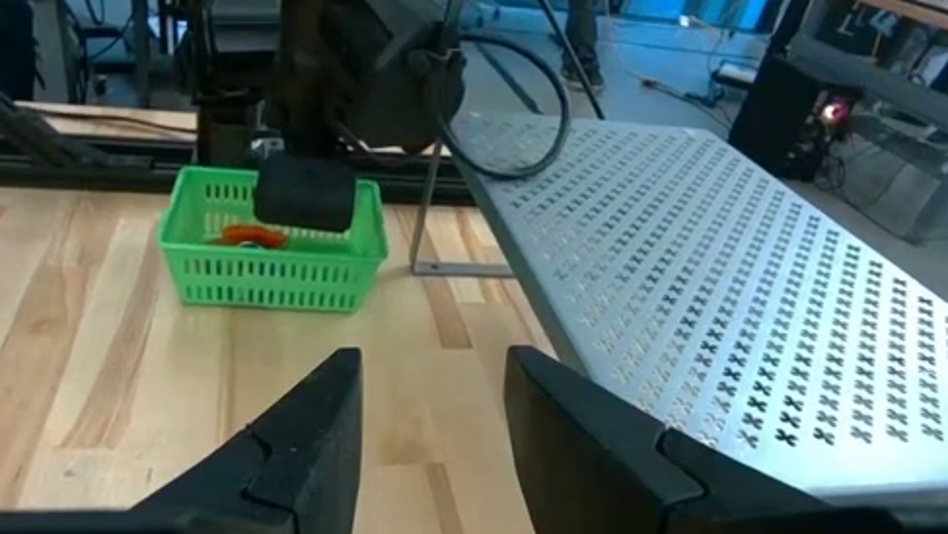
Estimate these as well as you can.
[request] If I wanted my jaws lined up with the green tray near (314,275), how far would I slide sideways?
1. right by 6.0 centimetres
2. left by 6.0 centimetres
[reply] 2
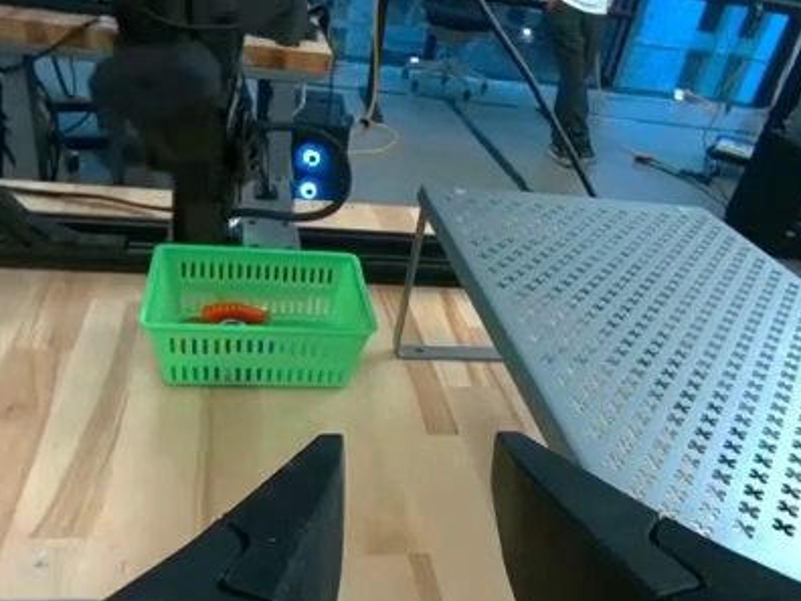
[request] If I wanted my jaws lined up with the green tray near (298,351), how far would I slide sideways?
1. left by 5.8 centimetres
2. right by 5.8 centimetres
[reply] 1
